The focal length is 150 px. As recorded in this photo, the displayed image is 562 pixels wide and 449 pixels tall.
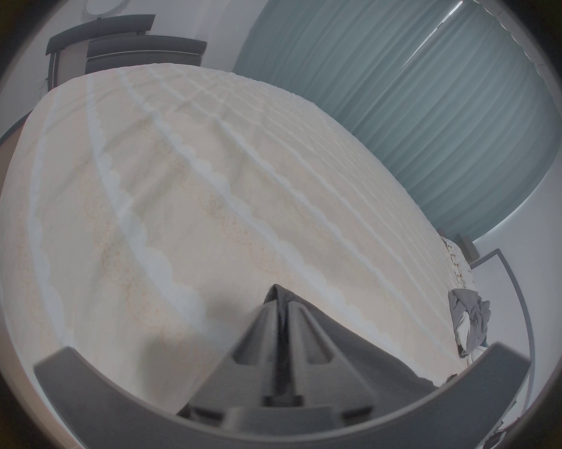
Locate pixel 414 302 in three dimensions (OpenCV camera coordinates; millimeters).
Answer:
(222, 130, 190)

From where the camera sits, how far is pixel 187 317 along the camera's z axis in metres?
0.07

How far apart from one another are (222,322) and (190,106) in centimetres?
27.9

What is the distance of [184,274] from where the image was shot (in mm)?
82

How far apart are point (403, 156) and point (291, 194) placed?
144.7cm

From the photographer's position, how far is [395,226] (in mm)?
312

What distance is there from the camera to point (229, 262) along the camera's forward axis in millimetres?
99

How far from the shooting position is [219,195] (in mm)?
125

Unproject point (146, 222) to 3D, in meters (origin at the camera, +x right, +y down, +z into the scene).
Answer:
(-0.090, -0.002, 0.084)

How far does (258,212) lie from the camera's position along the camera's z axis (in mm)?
135

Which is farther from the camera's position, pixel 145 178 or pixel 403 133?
pixel 403 133

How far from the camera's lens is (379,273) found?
179mm

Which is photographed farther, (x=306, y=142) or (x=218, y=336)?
(x=306, y=142)

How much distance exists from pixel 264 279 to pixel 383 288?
161 millimetres

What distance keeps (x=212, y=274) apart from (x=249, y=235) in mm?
41

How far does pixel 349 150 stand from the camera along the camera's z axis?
1.651 feet

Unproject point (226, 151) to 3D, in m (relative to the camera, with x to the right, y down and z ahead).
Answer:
(-0.062, -0.083, 0.160)

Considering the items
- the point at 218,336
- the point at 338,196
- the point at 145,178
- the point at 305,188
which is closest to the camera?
the point at 218,336

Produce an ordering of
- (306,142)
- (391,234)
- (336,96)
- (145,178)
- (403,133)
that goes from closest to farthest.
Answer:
(145,178) → (391,234) → (306,142) → (403,133) → (336,96)

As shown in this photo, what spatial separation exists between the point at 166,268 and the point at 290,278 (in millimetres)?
85

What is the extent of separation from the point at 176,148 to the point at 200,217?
0.09 meters

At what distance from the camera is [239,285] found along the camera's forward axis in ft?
0.31
